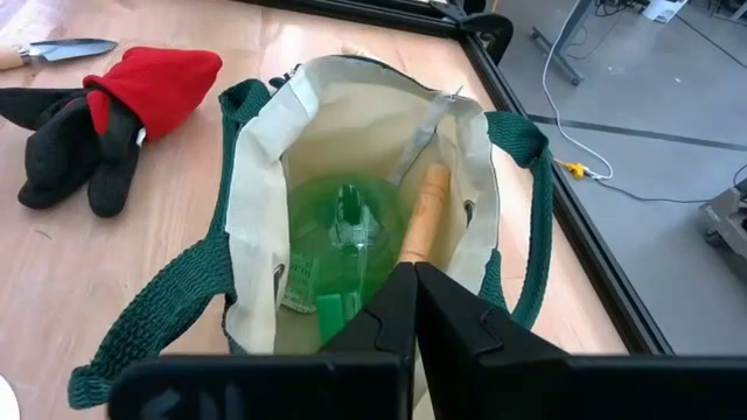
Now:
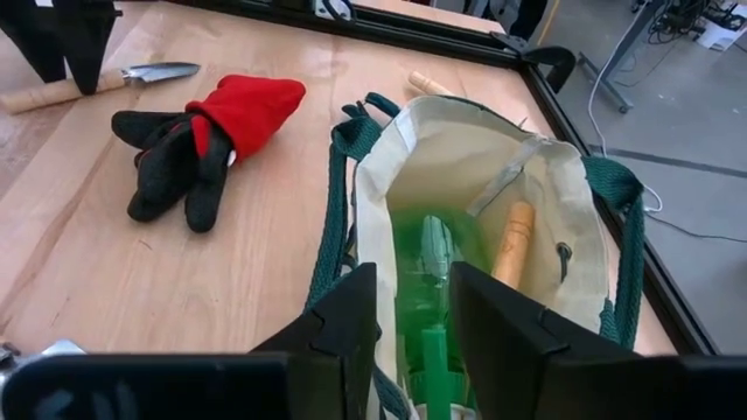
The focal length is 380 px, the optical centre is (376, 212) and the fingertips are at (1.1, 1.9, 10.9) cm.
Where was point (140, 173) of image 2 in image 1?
[27, 155]
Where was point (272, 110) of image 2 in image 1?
[184, 83]
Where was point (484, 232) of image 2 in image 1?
[404, 198]
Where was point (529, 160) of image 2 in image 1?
[440, 120]
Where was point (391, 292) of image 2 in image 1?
[278, 257]
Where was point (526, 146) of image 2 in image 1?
[435, 105]
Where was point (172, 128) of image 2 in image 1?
[65, 105]
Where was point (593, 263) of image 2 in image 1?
[488, 216]
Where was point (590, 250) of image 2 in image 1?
[488, 204]
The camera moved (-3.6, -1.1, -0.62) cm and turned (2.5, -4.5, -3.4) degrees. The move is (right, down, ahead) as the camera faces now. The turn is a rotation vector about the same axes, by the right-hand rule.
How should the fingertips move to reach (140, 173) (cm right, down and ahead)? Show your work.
Same point in image 1: (27, 155)
Lens distortion: small
Corrected for the turn = (27, 155) rotated by (-2.5, 4.5, 3.4) degrees = (83, 157)
Parallax in x = 83 − 140 = -57 px
Pixels from centre = 83 − 376 = -293 px
Depth = (focal length × move right − pixels from centre × move ahead) ÷ parallax = (380 × (-3.6) − (-293) × (-0.62)) ÷ (-57) = (-1368 − 181.66) ÷ (-57) = -1549.66 ÷ (-57) = 27.2 cm
Right of the camera ≈ -17.1 cm
Down from the camera ≈ -2.9 cm
From the fingertips = (right, down, depth) − fingertips = (-17.1, -2.9, 27.2) − (1.1, 1.9, 10.9) = (-18.2, -4.8, 16.3) cm
Is that point where the fingertips would close? no
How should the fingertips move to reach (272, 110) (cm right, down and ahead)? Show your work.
Same point in image 1: (184, 83)
Lens distortion: small
Corrected for the turn = (184, 83) rotated by (-2.5, 4.5, 3.4) degrees = (229, 96)
Parallax in x = 229 − 272 = -43 px
Pixels from centre = 229 − 376 = -147 px
Depth = (focal length × move right − pixels from centre × move ahead) ÷ parallax = (380 × (-3.6) − (-147) × (-0.62)) ÷ (-43) = (-1368 − 91.14) ÷ (-43) = -1459.14 ÷ (-43) = 33.9 cm
Right of the camera = (x − centre x) × depth ÷ focal length = (272 − 376) × 33.9 ÷ 380 = -9.3 cm
Down from the camera = (y − centre y) × depth ÷ focal length = (110 − 212) × 33.9 ÷ 380 = -9.1 cm
From the fingertips = (right, down, depth) − fingertips = (-9.3, -9.1, 33.9) − (1.1, 1.9, 10.9) = (-10.4, -11.0, 23.0) cm
Is that point where the fingertips would close? no
